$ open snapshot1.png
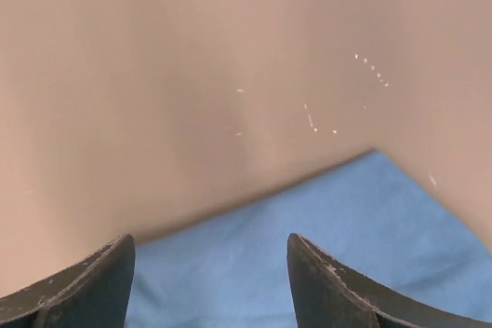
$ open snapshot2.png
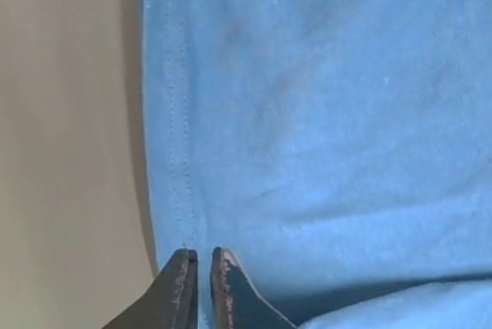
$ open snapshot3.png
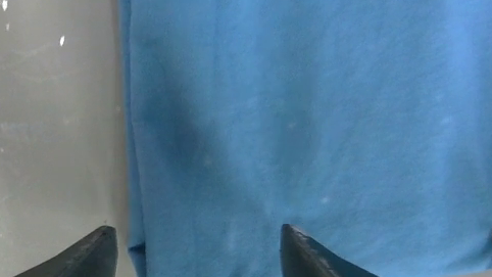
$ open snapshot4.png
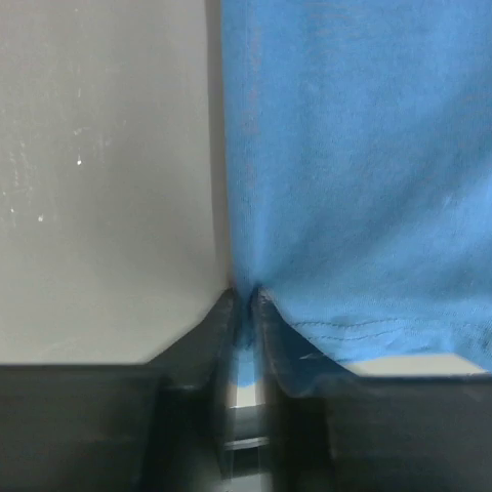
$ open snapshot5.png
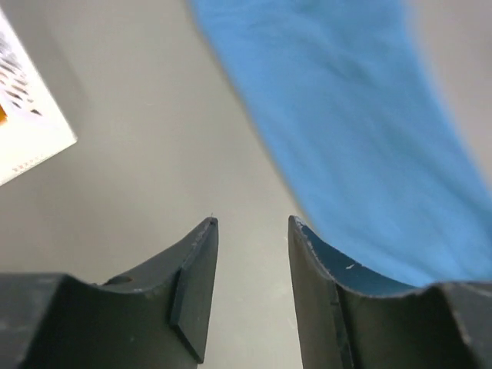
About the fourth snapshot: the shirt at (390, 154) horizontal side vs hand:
Right
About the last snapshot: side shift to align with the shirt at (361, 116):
0.119 metres to the right
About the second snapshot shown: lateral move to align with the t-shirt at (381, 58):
0.071 metres to the right
